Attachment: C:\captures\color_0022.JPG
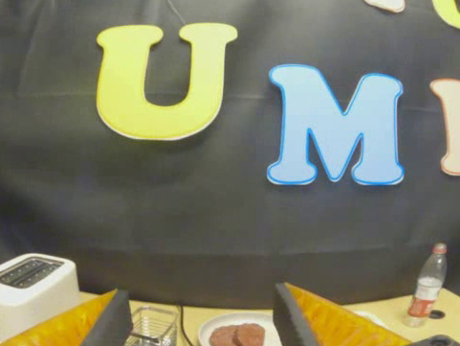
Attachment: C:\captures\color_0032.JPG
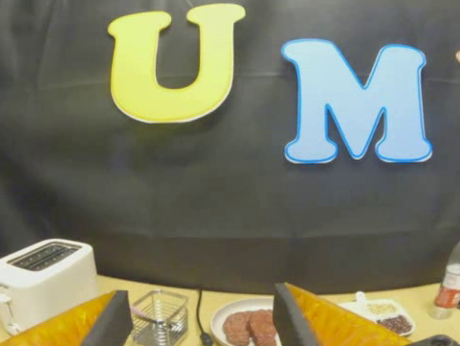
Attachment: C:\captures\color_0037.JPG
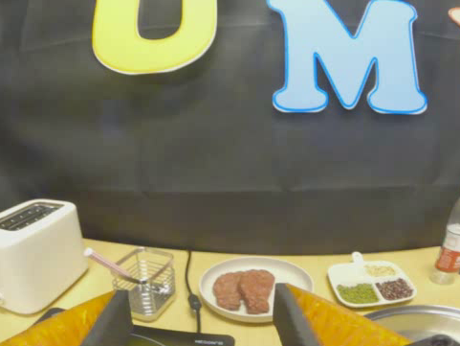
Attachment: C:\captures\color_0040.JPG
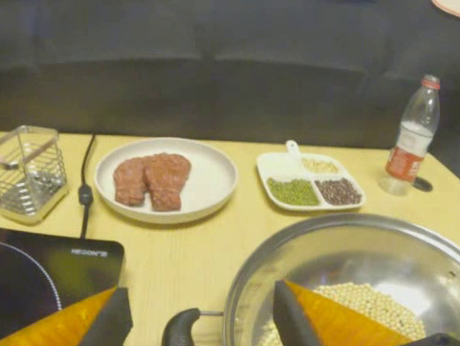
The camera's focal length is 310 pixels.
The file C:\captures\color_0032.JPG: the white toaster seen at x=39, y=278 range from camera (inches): 15.1
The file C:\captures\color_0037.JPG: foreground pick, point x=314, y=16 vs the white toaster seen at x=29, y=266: white toaster seen at x=29, y=266
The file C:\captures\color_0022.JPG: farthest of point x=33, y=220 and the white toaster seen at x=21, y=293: point x=33, y=220
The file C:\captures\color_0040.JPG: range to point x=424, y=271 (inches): 10.7
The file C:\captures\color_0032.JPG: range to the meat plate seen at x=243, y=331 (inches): 19.6
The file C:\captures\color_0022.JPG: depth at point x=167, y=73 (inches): 26.6
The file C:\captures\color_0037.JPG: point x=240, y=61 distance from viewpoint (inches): 23.9
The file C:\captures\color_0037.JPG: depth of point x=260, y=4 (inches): 23.0
